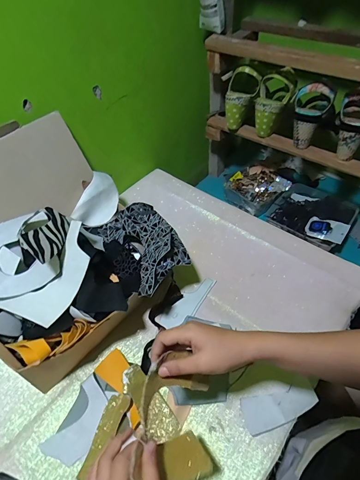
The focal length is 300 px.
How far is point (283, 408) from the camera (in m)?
0.470
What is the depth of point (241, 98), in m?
0.723
